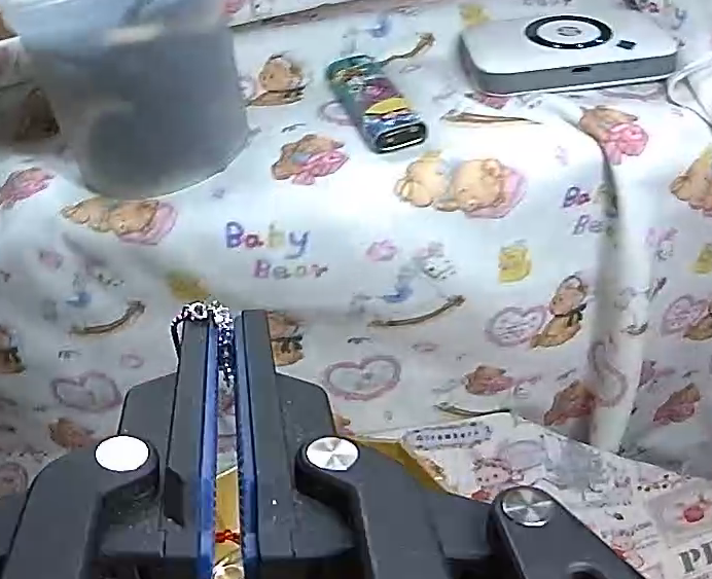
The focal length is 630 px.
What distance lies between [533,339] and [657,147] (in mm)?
100

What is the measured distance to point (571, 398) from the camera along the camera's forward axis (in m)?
0.322

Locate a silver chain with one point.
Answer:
[224,347]

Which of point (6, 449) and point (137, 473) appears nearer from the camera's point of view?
point (137, 473)

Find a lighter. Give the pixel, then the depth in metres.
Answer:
[379, 105], 0.248 metres

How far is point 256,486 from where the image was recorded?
83 millimetres

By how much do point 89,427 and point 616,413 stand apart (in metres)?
0.262

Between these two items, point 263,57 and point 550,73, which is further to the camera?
point 263,57

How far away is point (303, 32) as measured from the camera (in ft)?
0.957

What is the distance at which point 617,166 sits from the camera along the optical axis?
0.729 ft

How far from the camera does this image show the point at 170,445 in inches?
3.44

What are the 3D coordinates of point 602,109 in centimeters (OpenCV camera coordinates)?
(10.1, -6.6, 23.2)

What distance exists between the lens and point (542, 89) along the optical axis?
24.7cm

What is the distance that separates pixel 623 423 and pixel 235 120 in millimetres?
233

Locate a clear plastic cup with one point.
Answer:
[132, 59]

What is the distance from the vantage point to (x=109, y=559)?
0.070 meters

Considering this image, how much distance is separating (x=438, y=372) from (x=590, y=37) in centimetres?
16.6

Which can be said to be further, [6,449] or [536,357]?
[6,449]

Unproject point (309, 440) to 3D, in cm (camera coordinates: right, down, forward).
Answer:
(-0.6, 2.3, 9.3)

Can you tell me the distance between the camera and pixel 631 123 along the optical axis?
226 millimetres
